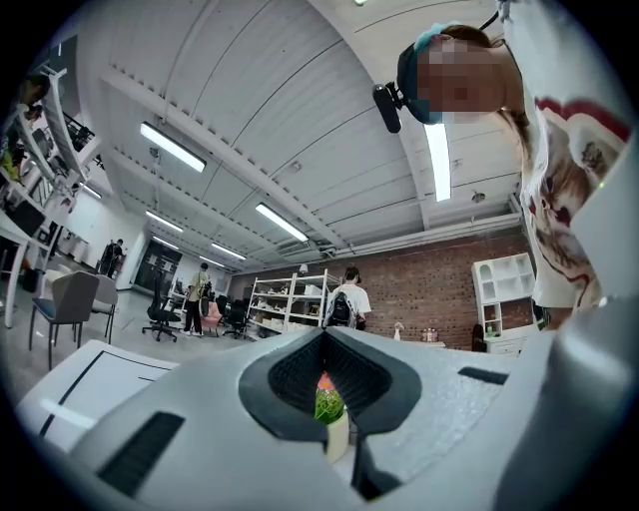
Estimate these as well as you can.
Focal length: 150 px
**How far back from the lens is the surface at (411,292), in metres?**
In camera coordinates, the surface at (411,292) has a depth of 2.579 metres.

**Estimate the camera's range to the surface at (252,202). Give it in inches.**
In camera coordinates, the surface at (252,202) has a depth of 113.7 inches.

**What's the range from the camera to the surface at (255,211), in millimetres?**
The surface at (255,211) has a depth from the camera of 3153 millimetres.

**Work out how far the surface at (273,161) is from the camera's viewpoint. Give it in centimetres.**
The surface at (273,161) is at a depth of 198.2 centimetres.

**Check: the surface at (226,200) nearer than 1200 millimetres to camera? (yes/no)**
no

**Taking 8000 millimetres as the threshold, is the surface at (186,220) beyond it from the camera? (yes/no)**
no

